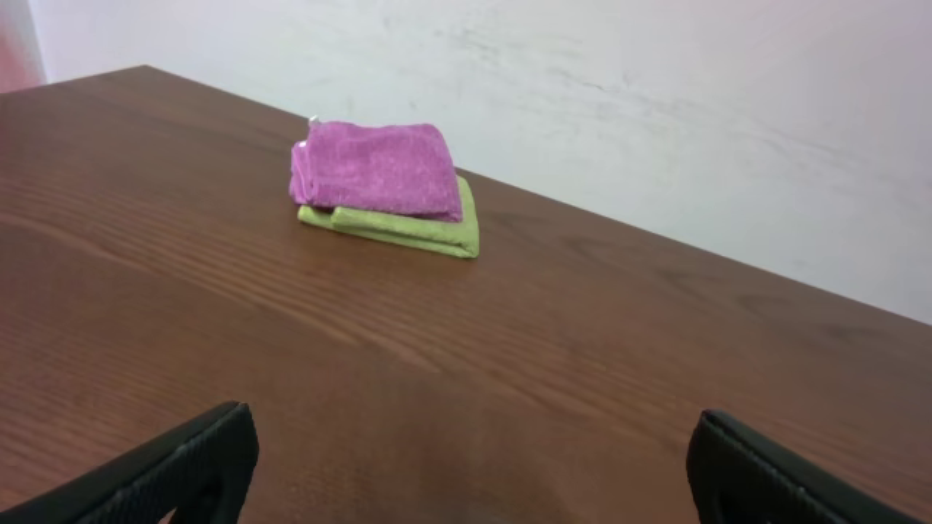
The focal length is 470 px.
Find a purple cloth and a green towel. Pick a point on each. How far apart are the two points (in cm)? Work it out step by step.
Purple cloth: at (364, 168), depth ≈ 44.0 cm
Green towel: at (444, 237), depth ≈ 44.1 cm
Gap across the image ≈ 9.9 cm
Depth gap = 44.1 − 44.0 = 0.1 cm
Total distance = √(gap across the image² + depth gap²) = √(9.9² + 0.1²) = 9.9 cm
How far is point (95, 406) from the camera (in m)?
0.246
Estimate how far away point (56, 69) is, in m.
0.721
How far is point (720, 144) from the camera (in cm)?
57.8
